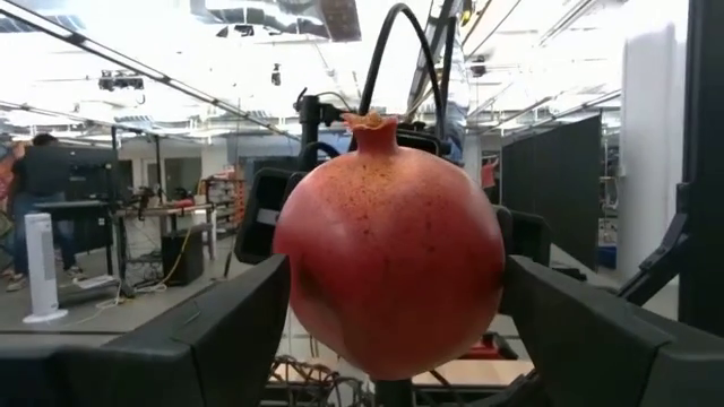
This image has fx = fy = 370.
The spot at (260, 304) is it farther from camera than the spot at (67, 312)? (yes/no)
Answer: no
The spot at (238, 282) is it farther from camera than the spot at (26, 150)? (yes/no)
Answer: no
Let me know the depth of the spot at (69, 70). Use a full sentence.
Answer: The spot at (69, 70) is at a depth of 4.26 metres.
What's the depth to the spot at (153, 107)? Use a full sentence.
Answer: Seen from the camera, the spot at (153, 107) lies at a depth of 4.68 metres.
Depth of the spot at (86, 89) from the viewer? Use a full sentence.
Answer: From the lens, the spot at (86, 89) is about 4.38 metres away.
How far do you reckon the spot at (260, 304) is from the spot at (153, 107)? Use a full sentence.
Answer: The spot at (260, 304) and the spot at (153, 107) are 5.48 metres apart.
